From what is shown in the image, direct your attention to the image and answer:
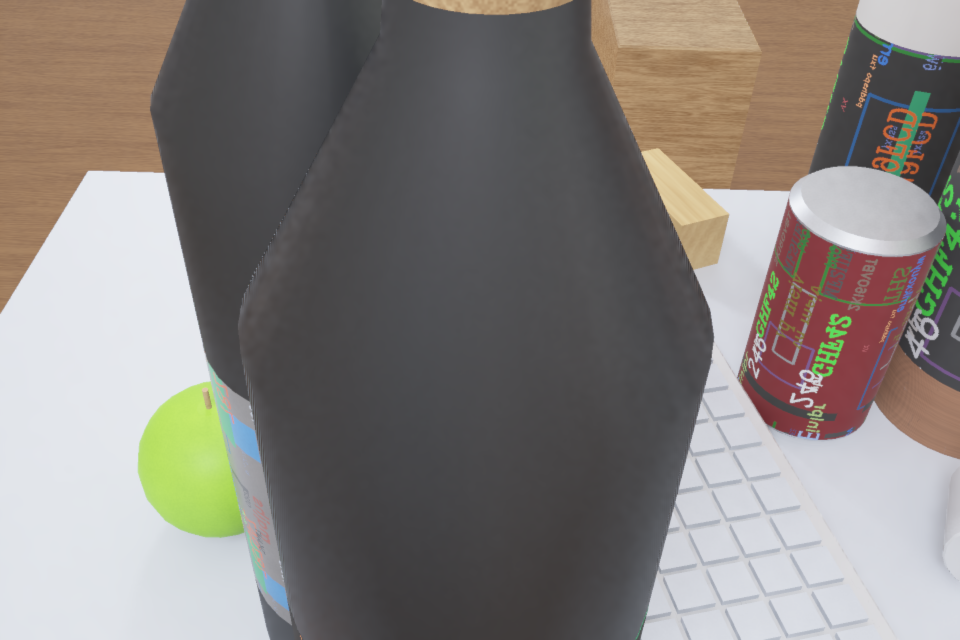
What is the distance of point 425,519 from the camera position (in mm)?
150

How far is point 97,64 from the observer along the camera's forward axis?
2.694 meters

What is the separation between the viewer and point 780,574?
387 millimetres

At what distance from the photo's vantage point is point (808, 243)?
40.3cm

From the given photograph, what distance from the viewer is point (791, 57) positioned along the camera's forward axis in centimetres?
285.0

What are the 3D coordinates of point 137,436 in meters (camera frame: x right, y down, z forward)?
(-0.166, 0.057, 0.457)

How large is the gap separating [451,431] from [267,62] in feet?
0.338

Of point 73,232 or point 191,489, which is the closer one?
point 191,489

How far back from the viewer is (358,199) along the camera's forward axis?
141mm

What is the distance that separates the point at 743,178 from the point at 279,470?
2294 mm

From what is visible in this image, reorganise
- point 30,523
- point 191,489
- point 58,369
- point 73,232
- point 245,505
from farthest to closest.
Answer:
1. point 73,232
2. point 58,369
3. point 30,523
4. point 191,489
5. point 245,505

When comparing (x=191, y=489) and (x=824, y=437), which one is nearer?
(x=191, y=489)

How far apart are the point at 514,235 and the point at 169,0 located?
3.248 metres

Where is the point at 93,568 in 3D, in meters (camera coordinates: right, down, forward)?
(-0.164, 0.106, 0.400)

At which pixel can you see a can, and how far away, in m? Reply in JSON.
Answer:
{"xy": [837, 298], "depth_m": 0.406}

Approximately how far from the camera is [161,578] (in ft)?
1.304

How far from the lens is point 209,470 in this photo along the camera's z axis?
0.375 meters

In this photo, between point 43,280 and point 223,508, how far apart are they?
9.60 inches
